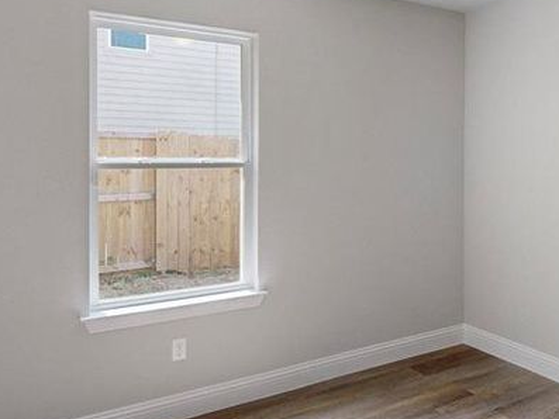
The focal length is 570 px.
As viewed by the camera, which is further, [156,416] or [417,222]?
[417,222]

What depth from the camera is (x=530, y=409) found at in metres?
3.10

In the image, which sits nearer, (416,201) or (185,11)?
(185,11)

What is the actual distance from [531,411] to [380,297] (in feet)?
3.97

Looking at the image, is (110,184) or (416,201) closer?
(110,184)

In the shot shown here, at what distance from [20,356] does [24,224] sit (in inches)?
24.1

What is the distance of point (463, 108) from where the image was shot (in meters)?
4.09

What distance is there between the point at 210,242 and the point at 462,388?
176 cm

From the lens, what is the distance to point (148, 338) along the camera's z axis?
3274 mm

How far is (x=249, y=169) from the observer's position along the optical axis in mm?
3481

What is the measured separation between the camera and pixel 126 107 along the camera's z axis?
10.5 ft

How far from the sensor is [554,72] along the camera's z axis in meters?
3.28

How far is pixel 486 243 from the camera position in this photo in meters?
3.98

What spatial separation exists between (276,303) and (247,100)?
123 cm

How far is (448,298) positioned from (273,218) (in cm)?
158

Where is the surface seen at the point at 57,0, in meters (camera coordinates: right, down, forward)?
(-1.04, -1.02, 2.94)

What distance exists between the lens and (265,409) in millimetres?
3401

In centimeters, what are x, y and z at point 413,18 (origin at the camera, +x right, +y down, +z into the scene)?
(95, -135, 381)

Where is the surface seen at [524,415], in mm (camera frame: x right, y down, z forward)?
(1359, 1138, 3047)

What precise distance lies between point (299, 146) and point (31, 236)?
1.46 metres

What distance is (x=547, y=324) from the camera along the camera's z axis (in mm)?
3472
